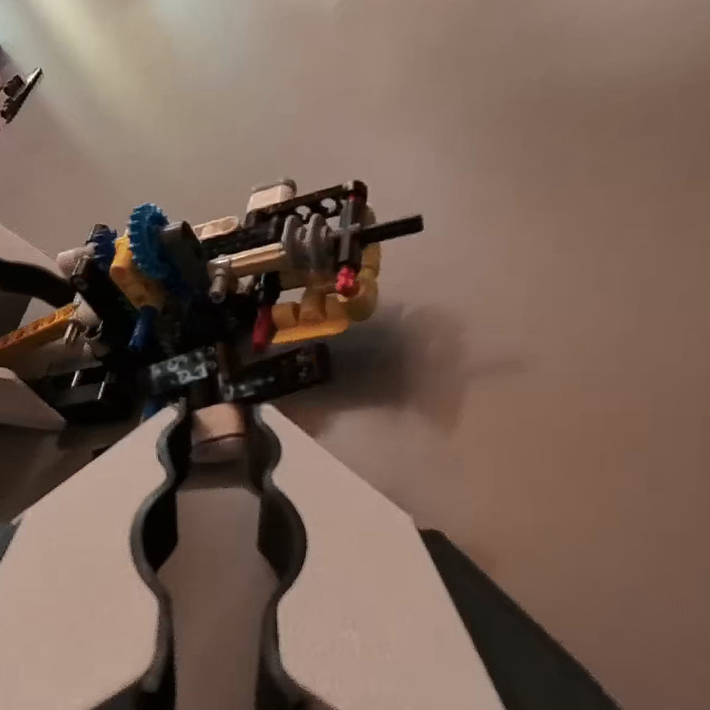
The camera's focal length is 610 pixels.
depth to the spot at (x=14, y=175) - 39 cm
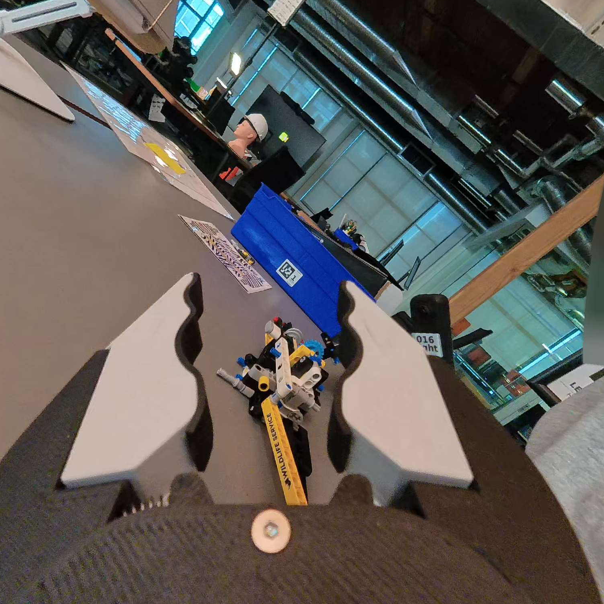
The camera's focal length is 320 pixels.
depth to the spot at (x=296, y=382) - 23 cm
